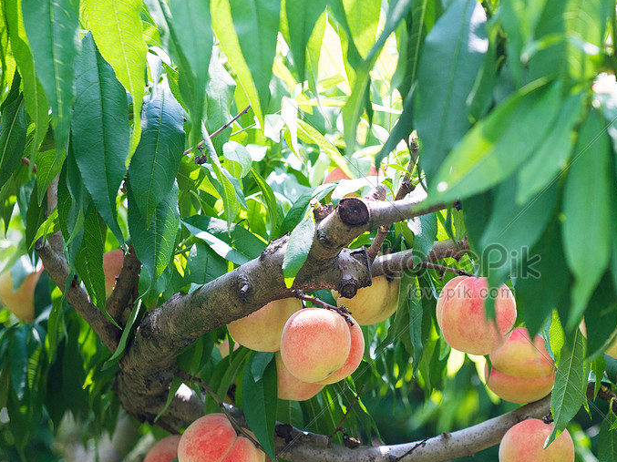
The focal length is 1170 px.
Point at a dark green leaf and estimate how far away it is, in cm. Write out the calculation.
Pixel: (587, 211)
Edges: (574, 321), (593, 113)
Apparent size = sqrt((593 - 574)^2 + (321 - 113)^2) = 209 px
Real size ≈ 11.9 cm
Depth = focal length * real size / apparent size = 1170 * 11.9 / 209 = 66.6 cm
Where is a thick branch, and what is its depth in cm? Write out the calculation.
Pixel: (400, 452)
Edges: (275, 455), (547, 413)
Apparent size = sqrt((547 - 275)^2 + (455 - 413)^2) = 275 px
Real size ≈ 29.3 cm
Depth = focal length * real size / apparent size = 1170 * 29.3 / 275 = 124.7 cm
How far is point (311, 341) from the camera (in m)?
1.05
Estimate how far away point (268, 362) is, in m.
1.16
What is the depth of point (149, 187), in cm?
94.5
